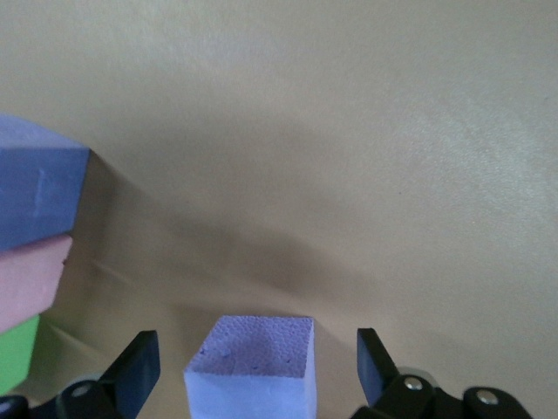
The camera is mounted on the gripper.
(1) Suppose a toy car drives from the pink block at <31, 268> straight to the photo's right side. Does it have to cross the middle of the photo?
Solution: yes
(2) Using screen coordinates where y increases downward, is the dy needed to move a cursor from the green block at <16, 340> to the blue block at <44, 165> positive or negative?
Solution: negative
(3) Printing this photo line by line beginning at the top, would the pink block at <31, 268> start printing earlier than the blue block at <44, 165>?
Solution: no
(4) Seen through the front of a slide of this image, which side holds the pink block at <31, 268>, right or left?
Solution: left
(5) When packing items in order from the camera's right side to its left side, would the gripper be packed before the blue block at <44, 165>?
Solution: yes
